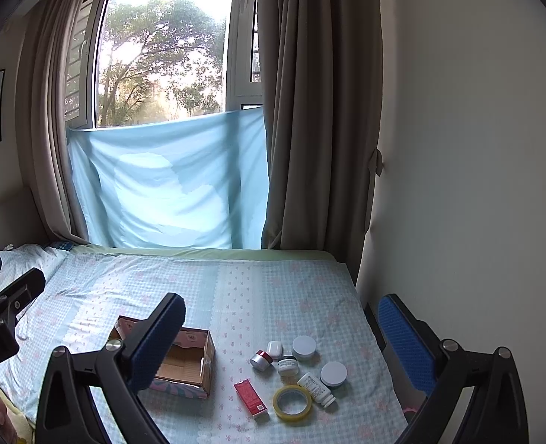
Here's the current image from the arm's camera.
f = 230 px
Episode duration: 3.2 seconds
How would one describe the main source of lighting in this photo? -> Daylight from the window.
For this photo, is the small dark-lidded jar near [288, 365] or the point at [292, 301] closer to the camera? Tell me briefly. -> The small dark-lidded jar near [288, 365] sits closer.
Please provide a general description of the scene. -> The photo shows a room with a tall window framed by long, dark curtains, with a light blue cloth covering its lower part. Below it, an open box and a group of small items rest on a pale, patterned surface. Parts of a dark gripper are visible at the left and right edges of the image.
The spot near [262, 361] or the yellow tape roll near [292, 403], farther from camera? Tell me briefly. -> The spot near [262, 361] is farther.
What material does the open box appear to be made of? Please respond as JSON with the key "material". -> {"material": "cardboard"}
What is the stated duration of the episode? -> The stated duration of the episode is 3.2 seconds.
